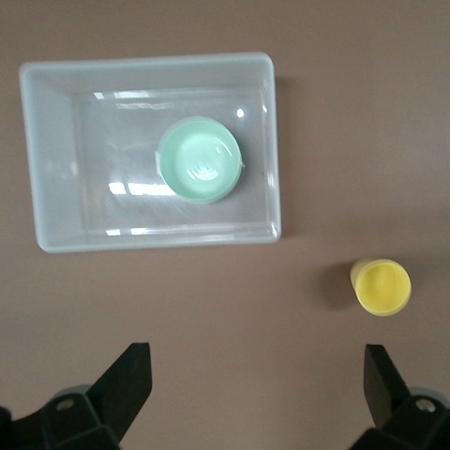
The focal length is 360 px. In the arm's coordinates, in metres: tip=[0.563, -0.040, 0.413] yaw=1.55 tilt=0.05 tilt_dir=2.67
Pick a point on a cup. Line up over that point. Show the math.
Cup: at (381, 281)
Spot straight below the gripper: (268, 257)
Gap right in the picture ≈ 0.168 m
Gap up in the picture ≈ -0.036 m
Picture right, in the arm's axes = (cos(yaw), sin(yaw)) = (cos(1.55), sin(1.55)) = (0.021, 1.000)
Picture up, in the arm's axes = (-sin(yaw), cos(yaw)) = (-1.000, 0.021)
Move = gap right · picture right + gap up · picture up = 0.168 · (0.021, 1.000) + (-0.036) · (-1.000, 0.021) = (0.040, 0.167) m
Goal = tip + move = (0.563, -0.040) + (0.040, 0.167) = (0.603, 0.127) m
Distance to move = √(0.040² + 0.167²) = 0.172 m
Lined up to begin with (within 0.02 m)? 0.172 ≥ 0.02, so no
